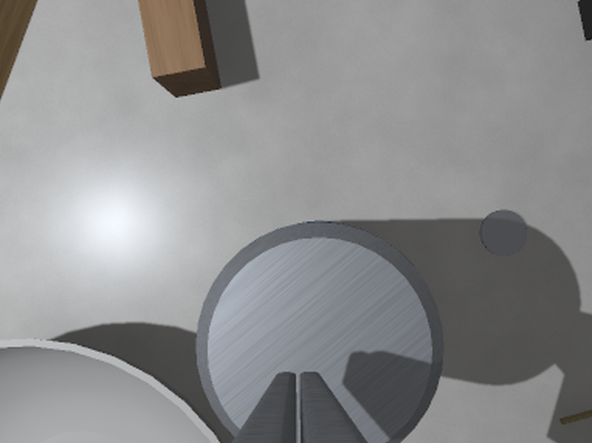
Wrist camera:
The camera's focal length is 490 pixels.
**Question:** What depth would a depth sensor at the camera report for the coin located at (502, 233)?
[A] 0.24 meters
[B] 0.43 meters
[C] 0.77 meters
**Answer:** [A]

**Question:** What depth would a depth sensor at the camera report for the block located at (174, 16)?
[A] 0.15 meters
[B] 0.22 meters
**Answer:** [B]

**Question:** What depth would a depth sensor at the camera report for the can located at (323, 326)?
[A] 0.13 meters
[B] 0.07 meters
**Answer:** [A]

